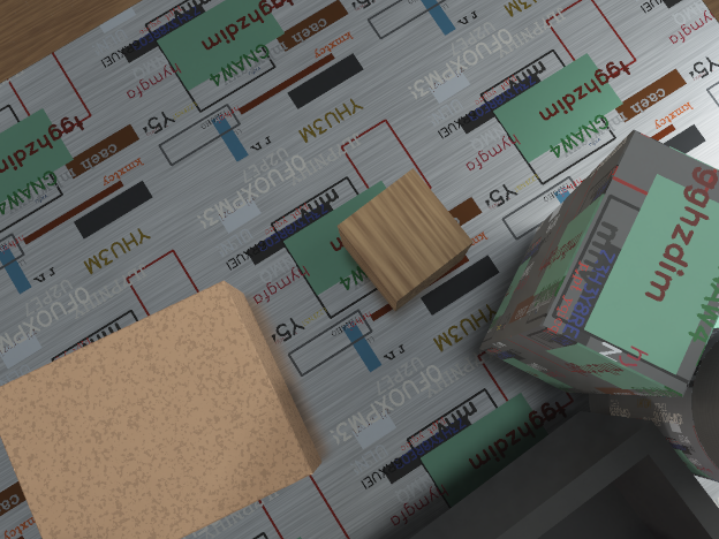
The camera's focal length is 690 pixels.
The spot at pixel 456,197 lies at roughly 46.4 cm from the camera.
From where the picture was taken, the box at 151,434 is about 38.6 cm away.
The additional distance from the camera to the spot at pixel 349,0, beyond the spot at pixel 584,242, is 21.2 cm.
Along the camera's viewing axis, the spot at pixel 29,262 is 46.6 cm out.
